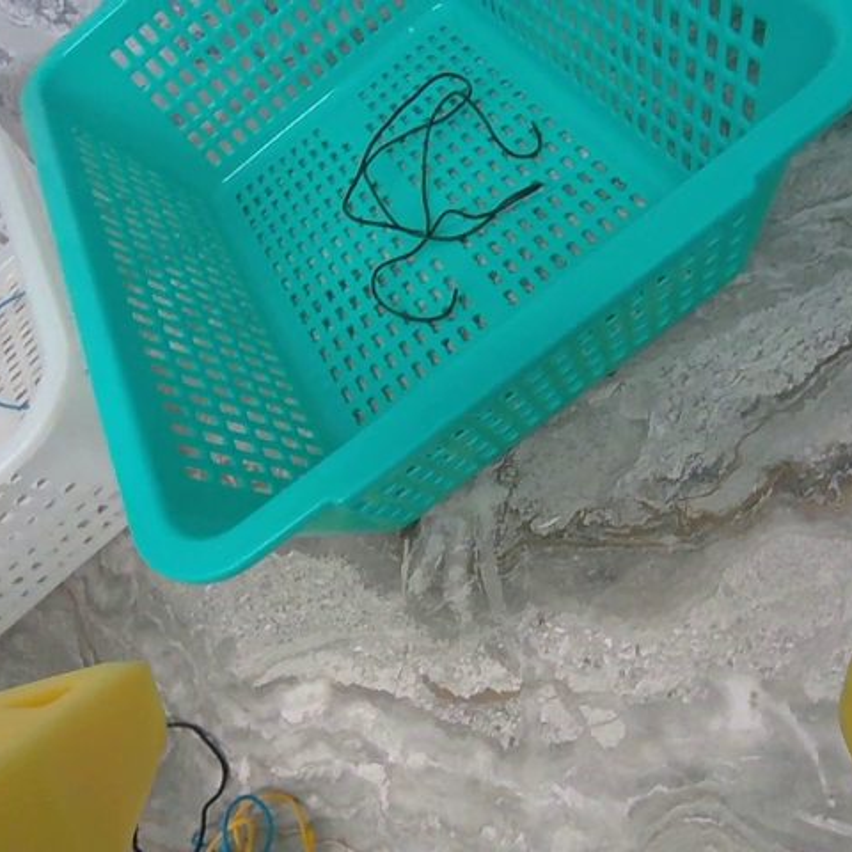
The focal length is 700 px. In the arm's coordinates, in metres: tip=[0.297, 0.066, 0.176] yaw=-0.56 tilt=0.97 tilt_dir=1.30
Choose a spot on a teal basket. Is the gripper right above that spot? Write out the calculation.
Teal basket: pixel (276, 409)
Where the gripper would land: (691, 738)
Gap right in the picture ≈ -0.155 m
Gap up in the picture ≈ 0.138 m
Picture right, in the arm's axes = (cos(yaw), sin(yaw)) = (cos(-0.56), sin(-0.56)) = (0.847, -0.531)
Picture up, in the arm's axes = (-sin(yaw), cos(yaw)) = (0.531, 0.847)
Move = gap right * picture right + gap up * picture up = -0.155 * (0.847, -0.531) + 0.138 * (0.531, 0.847) = (-0.058, 0.199) m
Goal = tip + move = (0.297, 0.066) + (-0.058, 0.199) = (0.239, 0.265) m
Distance to move = sqrt((-0.058)^2 + 0.199^2) = 0.207 m
Lined up (within 0.02 m)? 0.207 >= 0.02, so no
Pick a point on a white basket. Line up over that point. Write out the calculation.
White basket: pixel (20, 487)
Where the gripper would land: (691, 738)
Gap right in the picture ≈ -0.232 m
Gap up in the picture ≈ 0.094 m
Picture right, in the arm's axes = (cos(yaw), sin(yaw)) = (cos(-0.56), sin(-0.56)) = (0.847, -0.531)
Picture up, in the arm's axes = (-sin(yaw), cos(yaw)) = (0.531, 0.847)
Move = gap right * picture right + gap up * picture up = -0.232 * (0.847, -0.531) + 0.094 * (0.531, 0.847) = (-0.147, 0.203) m
Goal = tip + move = (0.297, 0.066) + (-0.147, 0.203) = (0.150, 0.269) m
Distance to move = sqrt((-0.147)^2 + 0.203^2) = 0.251 m
Already lined up (within 0.02 m)? 0.251 >= 0.02, so no
